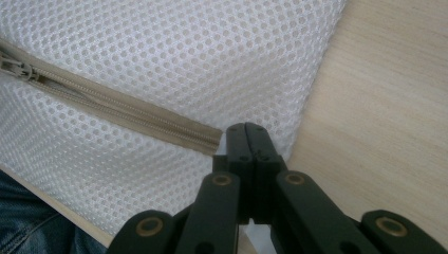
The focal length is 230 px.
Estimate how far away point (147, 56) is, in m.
0.120
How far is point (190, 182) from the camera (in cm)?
10.4
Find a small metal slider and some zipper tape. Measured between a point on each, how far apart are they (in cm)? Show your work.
Small metal slider: at (13, 67), depth ≈ 13.2 cm
Zipper tape: at (131, 113), depth ≈ 12.1 cm
Gap in the image plane ≈ 7.8 cm
Depth gap = 13.2 − 12.1 = 1.1 cm
Distance = √(gap in the image plane² + depth gap²) = √(7.8² + 1.1²) = 7.9 cm
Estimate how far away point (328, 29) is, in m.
0.105
